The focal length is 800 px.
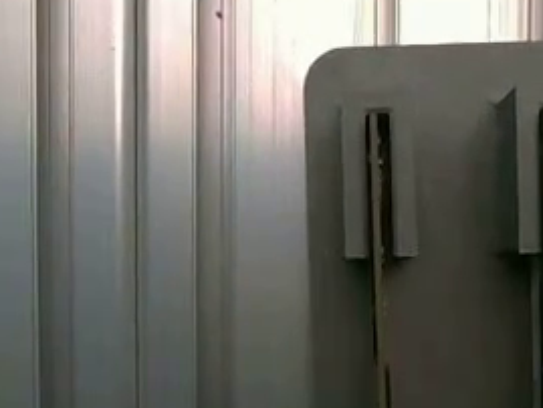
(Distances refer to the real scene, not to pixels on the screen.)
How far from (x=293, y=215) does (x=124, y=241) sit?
4.3 cm

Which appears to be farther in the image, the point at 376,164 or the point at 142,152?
the point at 142,152

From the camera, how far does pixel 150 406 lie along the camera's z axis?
197mm

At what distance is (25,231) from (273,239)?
0.203ft

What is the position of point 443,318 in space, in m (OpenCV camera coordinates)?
(0.040, 0.027, 0.184)

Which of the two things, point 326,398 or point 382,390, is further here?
point 326,398

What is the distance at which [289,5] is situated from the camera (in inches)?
7.85

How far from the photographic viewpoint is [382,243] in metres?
0.168

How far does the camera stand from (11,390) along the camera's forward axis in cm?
20.0

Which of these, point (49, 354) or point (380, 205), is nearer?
point (380, 205)

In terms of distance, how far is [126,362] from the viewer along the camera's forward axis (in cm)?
19.9

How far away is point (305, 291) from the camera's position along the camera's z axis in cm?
19.3

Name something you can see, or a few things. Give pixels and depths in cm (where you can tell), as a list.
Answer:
- holder (465, 382): 18.2 cm
- ram (384, 360)
- tabletop (57, 281): 20.3 cm

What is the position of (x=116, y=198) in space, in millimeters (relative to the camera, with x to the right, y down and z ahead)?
(-38, -1, 201)

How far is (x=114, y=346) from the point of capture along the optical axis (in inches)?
7.85

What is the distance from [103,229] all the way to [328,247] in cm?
5.6

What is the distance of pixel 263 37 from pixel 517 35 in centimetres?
6.2

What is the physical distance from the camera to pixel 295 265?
0.194 meters
